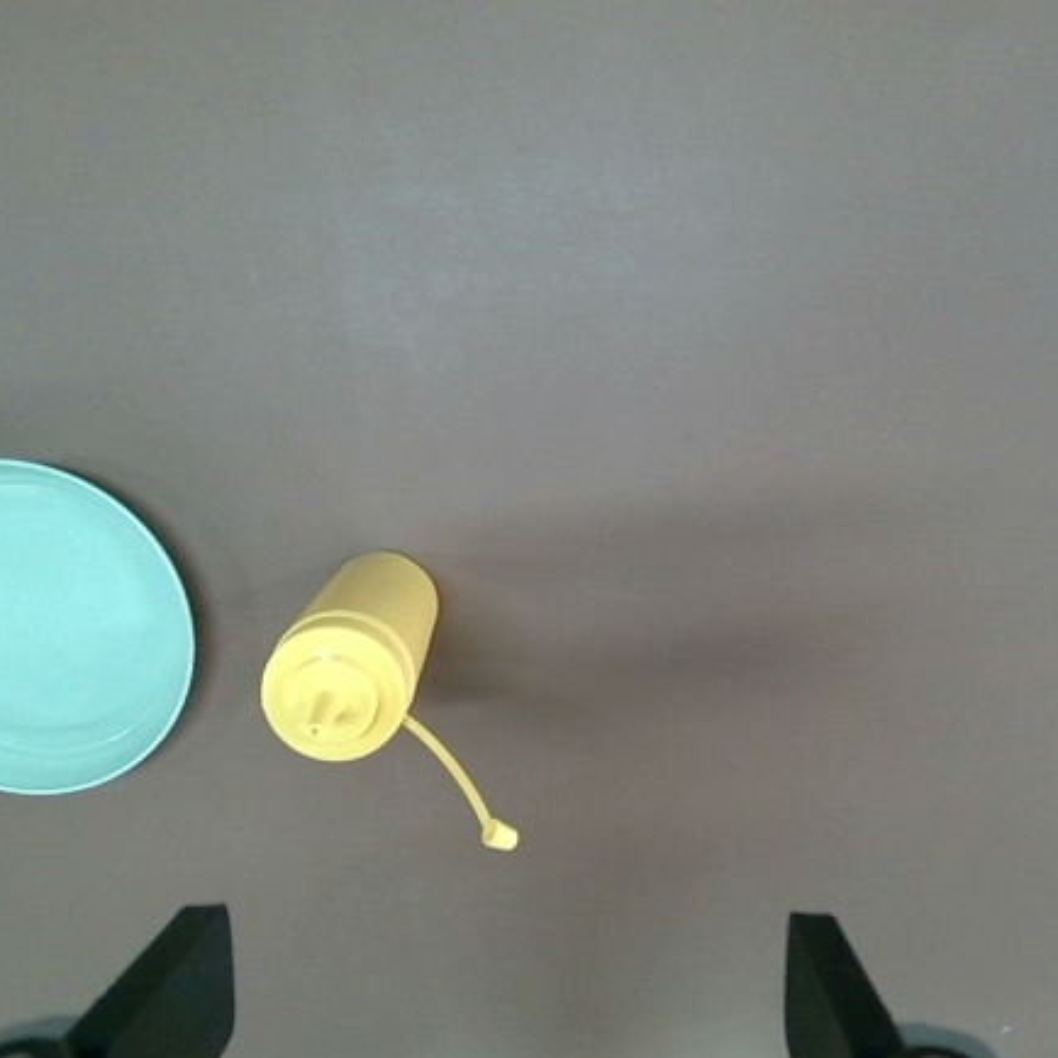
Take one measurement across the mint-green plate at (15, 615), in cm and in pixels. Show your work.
True span ≈ 19.8 cm
Opposite edges: (15, 461), (15, 791)
Apparent span = 791 - 461 = 330 px
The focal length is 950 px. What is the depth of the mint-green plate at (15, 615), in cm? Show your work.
Distance from the camera = focal length * true span / apparent span = 950 * 19.8 / 330 = 57.0 cm
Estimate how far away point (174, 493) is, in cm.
54.4
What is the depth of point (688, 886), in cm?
61.7
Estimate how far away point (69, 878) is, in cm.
60.1
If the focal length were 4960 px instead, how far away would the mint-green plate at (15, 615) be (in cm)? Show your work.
Distance from the camera = focal length * true span / apparent span = 4960 * 19.8 / 330 = 297.6 cm
